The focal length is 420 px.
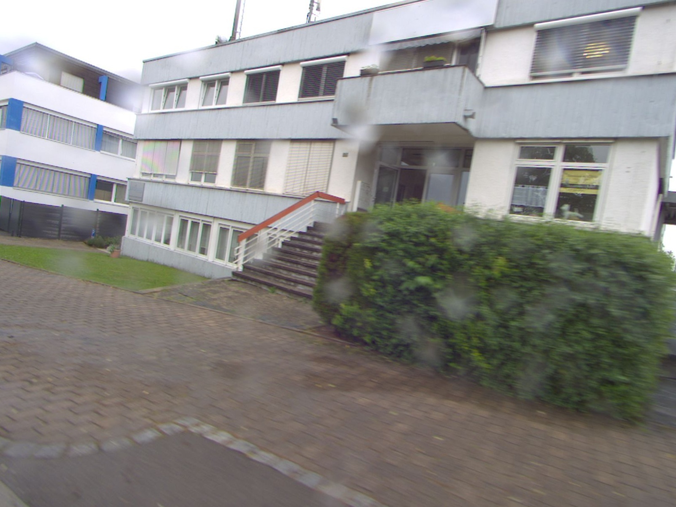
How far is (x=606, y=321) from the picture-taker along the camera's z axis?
4.51 m

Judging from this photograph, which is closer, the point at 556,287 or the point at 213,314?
the point at 556,287

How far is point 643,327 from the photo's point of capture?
4.39 meters

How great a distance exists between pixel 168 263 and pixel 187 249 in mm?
1526

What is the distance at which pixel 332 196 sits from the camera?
13054 mm

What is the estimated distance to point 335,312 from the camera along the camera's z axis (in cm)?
640

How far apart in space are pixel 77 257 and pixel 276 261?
36.9ft

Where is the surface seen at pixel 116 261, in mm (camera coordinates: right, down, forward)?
(-9376, 346, 18044)

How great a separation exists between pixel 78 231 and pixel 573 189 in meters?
25.9

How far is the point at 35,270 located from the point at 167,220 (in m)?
10.0

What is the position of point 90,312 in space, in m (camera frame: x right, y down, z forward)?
(-3.89, 0.90, 6.70)

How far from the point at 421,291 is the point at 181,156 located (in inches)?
692

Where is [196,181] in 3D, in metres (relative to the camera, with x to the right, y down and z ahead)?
(-6.81, -3.33, 20.43)

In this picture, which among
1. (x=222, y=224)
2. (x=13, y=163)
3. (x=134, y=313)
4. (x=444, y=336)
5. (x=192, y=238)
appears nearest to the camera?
(x=444, y=336)

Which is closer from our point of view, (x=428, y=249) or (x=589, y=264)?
(x=589, y=264)

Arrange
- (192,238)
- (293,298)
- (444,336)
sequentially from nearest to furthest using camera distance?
1. (444,336)
2. (293,298)
3. (192,238)

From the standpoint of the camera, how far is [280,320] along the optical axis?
7353mm

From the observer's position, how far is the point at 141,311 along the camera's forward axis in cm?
713

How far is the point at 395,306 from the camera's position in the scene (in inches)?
230

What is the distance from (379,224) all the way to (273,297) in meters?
3.90

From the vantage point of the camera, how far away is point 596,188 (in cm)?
934

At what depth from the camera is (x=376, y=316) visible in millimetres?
6031
